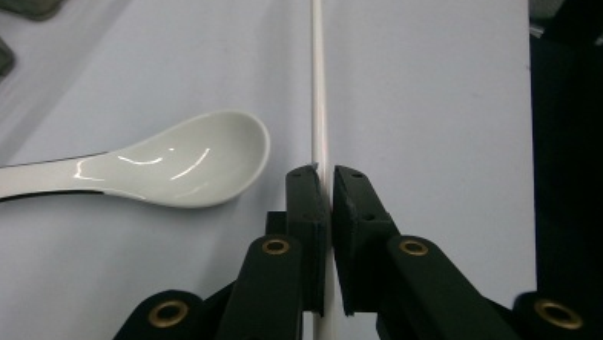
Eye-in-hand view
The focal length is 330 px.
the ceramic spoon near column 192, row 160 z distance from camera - 14.3 centimeters.
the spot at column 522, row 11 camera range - 22.5 centimeters.
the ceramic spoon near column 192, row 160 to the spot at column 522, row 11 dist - 23.5 centimeters.
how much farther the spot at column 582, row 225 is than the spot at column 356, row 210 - 14.9 centimeters.
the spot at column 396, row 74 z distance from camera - 18.9 centimeters.
